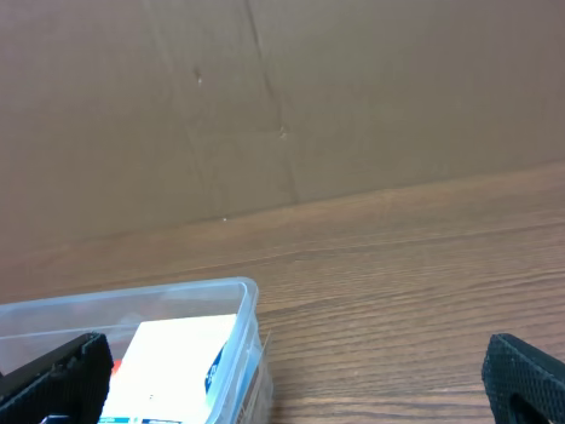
* **range to point column 62, row 108 (inches):** 25.2
* **Distance (point column 6, row 261, point column 420, row 165) (inches):** 30.3
* **point column 215, row 298 depth value (inches):** 12.5
* **distance camera to point column 420, row 165 (inches):** 23.5
* **closer one (point column 258, row 248, point column 422, row 304):** point column 422, row 304
